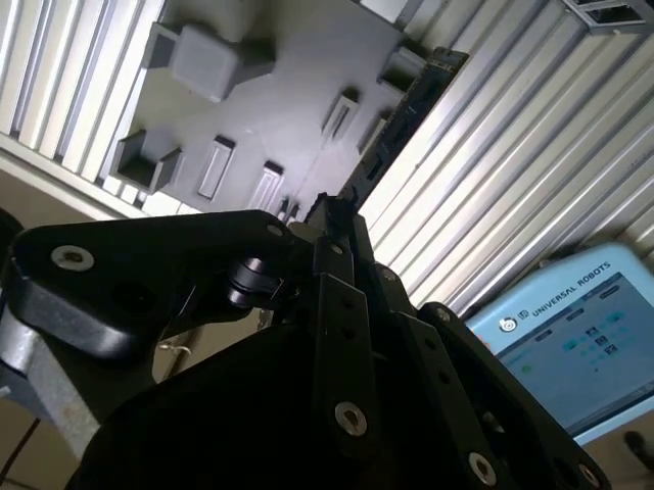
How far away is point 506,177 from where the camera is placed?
1.179ft

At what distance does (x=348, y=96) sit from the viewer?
33.0 cm

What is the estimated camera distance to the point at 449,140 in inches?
13.68

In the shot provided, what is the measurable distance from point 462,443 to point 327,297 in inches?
1.52

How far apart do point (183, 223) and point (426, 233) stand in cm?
32.2

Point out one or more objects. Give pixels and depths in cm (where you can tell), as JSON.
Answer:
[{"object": "dark ram", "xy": [401, 107]}, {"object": "tray", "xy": [275, 93], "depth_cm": 33.1}, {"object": "teach pendant", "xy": [572, 347], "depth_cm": 40.5}]

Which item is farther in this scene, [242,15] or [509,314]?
[509,314]

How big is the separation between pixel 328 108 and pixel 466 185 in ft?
0.46

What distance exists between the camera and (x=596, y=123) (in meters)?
0.34

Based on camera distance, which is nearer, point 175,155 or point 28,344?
point 28,344

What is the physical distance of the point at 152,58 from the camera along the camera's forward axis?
29.2 cm

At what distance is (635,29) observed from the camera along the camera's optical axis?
0.840ft

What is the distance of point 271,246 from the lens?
10.4 centimetres

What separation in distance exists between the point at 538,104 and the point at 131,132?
34.6 centimetres

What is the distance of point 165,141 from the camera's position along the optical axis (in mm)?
353

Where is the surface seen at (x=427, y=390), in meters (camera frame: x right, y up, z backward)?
(0.019, -0.027, -0.076)

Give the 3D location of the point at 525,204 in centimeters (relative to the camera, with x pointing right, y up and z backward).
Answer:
(18.4, 3.7, -37.1)

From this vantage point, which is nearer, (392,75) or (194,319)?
(194,319)
